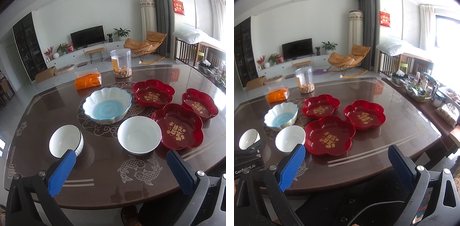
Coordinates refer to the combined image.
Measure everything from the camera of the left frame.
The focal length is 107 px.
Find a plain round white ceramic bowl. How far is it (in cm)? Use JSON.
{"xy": [139, 135], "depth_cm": 29.8}
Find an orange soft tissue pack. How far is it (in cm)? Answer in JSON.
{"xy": [88, 79], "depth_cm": 52.3}
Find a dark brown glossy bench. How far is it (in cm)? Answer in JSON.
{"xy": [101, 174], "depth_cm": 25.9}
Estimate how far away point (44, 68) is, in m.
2.266
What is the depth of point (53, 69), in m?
2.189
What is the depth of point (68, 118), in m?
0.414
